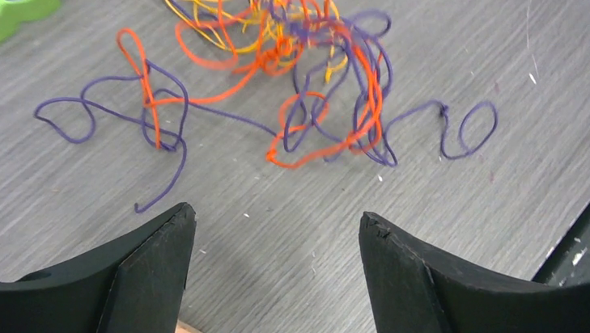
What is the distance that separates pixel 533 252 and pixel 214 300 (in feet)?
0.747

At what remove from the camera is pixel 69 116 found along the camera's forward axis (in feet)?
0.694

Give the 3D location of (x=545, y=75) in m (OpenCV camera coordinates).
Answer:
(0.203, -0.073, 0.289)

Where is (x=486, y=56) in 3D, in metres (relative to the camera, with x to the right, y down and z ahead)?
(0.151, -0.087, 0.282)

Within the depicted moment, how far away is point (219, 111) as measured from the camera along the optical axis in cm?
23.1

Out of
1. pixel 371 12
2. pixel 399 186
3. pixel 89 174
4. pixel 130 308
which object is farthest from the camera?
pixel 371 12

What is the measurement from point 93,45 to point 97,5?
0.029m

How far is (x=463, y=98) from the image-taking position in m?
0.270

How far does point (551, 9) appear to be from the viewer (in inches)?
11.98

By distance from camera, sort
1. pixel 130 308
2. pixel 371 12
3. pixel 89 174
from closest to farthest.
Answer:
pixel 130 308 < pixel 89 174 < pixel 371 12

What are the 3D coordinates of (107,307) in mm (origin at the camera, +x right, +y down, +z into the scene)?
(-41, 31, 73)

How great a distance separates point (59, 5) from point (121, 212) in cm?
14.3

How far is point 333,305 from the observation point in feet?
0.723

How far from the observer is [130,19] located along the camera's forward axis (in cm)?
23.1

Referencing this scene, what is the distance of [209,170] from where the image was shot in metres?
0.222

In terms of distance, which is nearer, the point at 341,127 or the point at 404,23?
the point at 341,127

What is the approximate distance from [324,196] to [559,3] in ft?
0.886

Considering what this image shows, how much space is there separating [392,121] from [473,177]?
72 millimetres

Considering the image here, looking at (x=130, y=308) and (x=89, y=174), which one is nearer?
(x=130, y=308)

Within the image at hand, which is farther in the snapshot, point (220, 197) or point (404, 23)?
point (404, 23)

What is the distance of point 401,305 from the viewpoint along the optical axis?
0.097 m

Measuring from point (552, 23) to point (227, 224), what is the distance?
0.313 meters

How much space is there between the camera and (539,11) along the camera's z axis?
0.988 feet
